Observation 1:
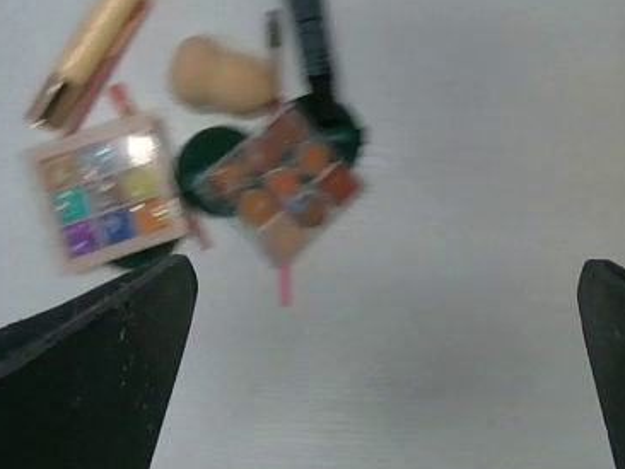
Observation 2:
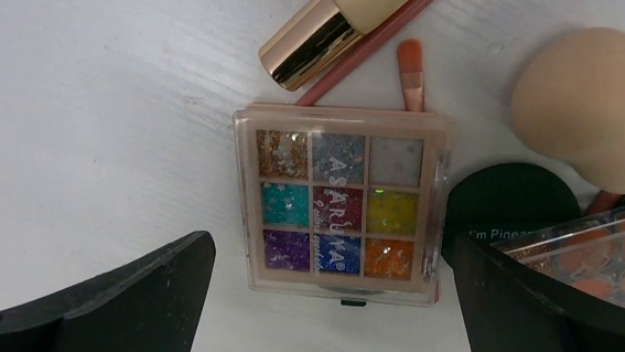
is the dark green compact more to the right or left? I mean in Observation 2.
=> right
